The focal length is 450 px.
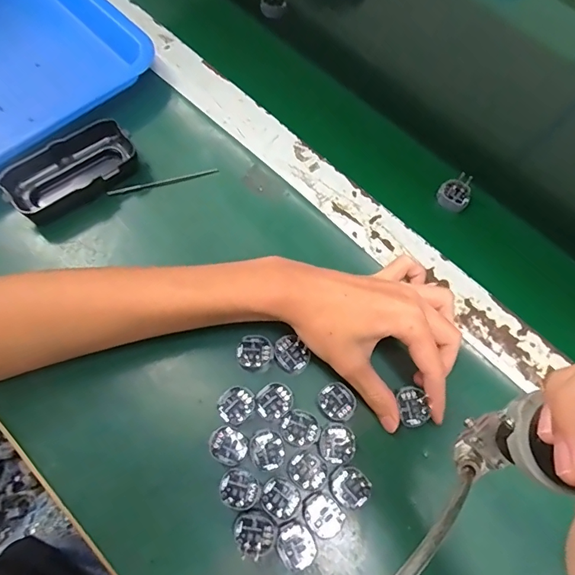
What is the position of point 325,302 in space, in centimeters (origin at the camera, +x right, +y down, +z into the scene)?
(2.6, 1.0, 30.1)

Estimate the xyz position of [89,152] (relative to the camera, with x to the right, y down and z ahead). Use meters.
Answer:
(-0.177, -0.121, 0.404)

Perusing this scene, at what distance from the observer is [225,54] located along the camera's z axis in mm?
662

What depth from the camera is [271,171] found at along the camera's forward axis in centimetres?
40.3

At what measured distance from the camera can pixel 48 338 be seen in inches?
11.75

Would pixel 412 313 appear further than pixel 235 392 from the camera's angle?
No

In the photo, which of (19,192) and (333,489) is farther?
(19,192)

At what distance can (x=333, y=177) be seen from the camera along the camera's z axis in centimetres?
41.7

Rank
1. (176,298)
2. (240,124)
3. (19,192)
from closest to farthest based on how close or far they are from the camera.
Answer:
(176,298), (19,192), (240,124)

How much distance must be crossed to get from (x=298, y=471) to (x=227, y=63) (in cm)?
60.7

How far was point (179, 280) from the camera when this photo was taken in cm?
30.6

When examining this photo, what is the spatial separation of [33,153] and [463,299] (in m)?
0.38

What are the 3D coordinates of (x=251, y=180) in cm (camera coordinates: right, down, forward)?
(-3.2, -9.7, 40.6)

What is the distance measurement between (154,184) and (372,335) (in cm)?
24.1

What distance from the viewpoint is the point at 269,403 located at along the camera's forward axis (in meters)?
0.33

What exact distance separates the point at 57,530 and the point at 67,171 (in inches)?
14.59

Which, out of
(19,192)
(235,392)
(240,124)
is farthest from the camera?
(240,124)

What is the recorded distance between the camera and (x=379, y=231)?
39.6cm

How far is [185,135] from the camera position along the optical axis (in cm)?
42.6

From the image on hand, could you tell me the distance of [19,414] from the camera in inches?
12.68

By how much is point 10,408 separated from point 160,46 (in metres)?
0.38

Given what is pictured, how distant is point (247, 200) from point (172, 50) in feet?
0.66

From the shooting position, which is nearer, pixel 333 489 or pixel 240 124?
pixel 333 489
